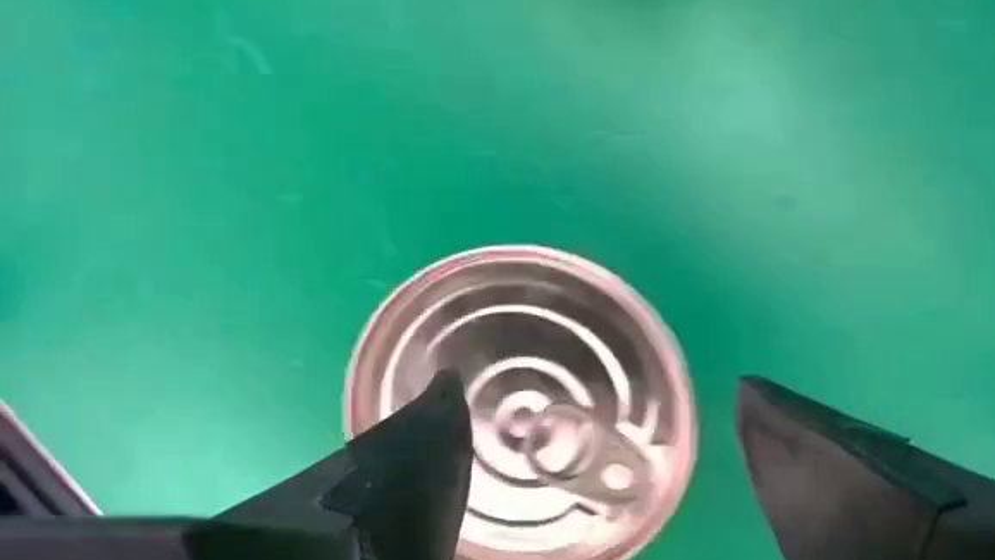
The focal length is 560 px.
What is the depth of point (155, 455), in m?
0.198
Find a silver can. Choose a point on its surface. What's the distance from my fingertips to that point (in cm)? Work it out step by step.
Where the fingertips would meet: pixel (611, 398), depth: about 10.9 cm
Silver can: pixel (519, 316), depth: about 13.4 cm
Ahead = object depth - fingertip depth = 13.4 - 10.9 = 2.5 cm
Right of the fingertips: about -2.0 cm
Down from the fingertips: about -1.5 cm
Straight-line distance = sqrt(ahead^2 + right^2 + down^2) = sqrt(2.5^2 + (-2.0)^2 + (-1.5)^2) = 3.5 cm
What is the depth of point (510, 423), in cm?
13.6
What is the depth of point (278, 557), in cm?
4.5
